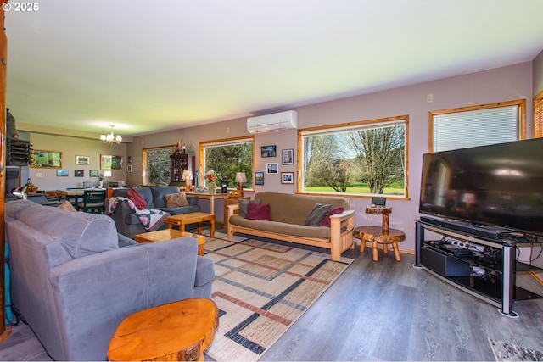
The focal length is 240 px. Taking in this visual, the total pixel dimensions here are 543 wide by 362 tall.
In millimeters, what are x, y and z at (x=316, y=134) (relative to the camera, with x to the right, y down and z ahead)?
(909, -935, 4855)

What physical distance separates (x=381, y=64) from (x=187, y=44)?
2375 mm

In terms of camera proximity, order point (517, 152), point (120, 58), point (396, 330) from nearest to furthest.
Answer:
point (396, 330) < point (517, 152) < point (120, 58)

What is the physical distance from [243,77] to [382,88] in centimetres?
225

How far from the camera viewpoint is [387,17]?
2.20m

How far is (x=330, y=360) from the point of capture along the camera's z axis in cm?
155

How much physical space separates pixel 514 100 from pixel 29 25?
5.48 m

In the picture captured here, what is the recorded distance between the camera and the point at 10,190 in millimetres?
3268

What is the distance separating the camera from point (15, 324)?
1.92 metres

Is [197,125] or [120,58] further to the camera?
[197,125]

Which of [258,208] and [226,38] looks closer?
[226,38]

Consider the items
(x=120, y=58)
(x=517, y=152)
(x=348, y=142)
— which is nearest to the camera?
(x=517, y=152)

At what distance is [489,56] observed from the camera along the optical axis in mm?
2898

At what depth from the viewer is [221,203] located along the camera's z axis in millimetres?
6129

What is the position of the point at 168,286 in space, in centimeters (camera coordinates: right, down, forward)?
(-67, 69, 158)

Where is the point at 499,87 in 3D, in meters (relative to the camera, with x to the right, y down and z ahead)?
(2.99, -1.22, 3.18)

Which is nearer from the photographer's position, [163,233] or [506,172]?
[506,172]

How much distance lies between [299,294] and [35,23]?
3.64m

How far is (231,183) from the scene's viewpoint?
6.37 metres

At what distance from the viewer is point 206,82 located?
3725 millimetres

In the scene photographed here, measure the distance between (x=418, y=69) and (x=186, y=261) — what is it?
3655 mm

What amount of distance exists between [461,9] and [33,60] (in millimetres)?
4694

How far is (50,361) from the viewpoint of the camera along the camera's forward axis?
155 centimetres
